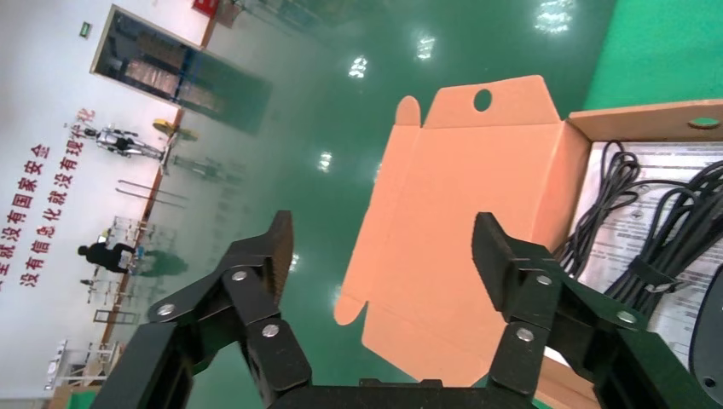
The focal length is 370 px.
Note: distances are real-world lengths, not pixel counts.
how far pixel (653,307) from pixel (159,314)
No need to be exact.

30 centimetres.

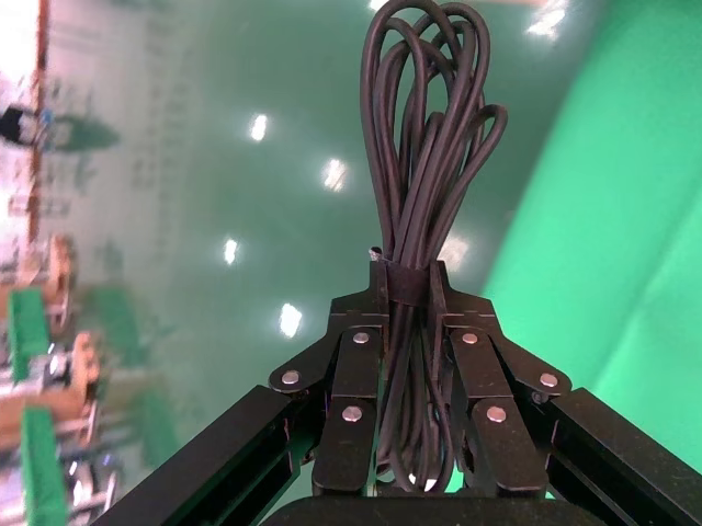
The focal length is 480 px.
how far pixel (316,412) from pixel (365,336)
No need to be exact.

2 centimetres.

